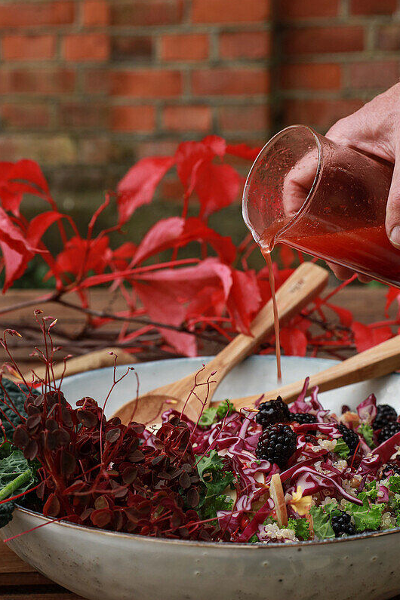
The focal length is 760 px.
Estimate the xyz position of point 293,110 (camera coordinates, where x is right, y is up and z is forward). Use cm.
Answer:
(31, 63, 253)

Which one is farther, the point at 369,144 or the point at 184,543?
the point at 369,144

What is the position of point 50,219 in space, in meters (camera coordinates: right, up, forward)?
(-0.21, 0.11, 1.05)

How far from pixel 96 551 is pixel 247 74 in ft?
6.67

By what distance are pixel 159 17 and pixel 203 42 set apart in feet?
0.52

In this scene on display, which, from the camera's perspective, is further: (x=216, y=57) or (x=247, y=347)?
(x=216, y=57)

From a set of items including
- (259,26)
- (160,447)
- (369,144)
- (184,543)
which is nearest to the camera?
(184,543)

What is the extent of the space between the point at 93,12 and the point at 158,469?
7.45 ft

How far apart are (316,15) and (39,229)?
1.75 m

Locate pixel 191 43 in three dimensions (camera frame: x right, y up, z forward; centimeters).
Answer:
(-3, 81, 239)

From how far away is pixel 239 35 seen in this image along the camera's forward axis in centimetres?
236

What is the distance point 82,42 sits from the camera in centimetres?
263

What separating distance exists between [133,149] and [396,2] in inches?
37.5

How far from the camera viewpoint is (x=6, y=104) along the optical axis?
2715 millimetres

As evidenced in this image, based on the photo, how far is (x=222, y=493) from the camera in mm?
724

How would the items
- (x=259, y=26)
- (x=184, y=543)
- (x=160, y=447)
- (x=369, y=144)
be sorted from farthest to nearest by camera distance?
(x=259, y=26) → (x=369, y=144) → (x=160, y=447) → (x=184, y=543)

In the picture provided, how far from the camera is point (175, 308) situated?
1.12 meters

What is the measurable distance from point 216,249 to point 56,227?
1.79 metres

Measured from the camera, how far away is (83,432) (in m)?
0.69

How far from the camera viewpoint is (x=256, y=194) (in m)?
0.93

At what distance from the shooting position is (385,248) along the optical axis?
881mm

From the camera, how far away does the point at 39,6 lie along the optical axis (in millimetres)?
2619

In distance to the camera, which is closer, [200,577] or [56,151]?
[200,577]
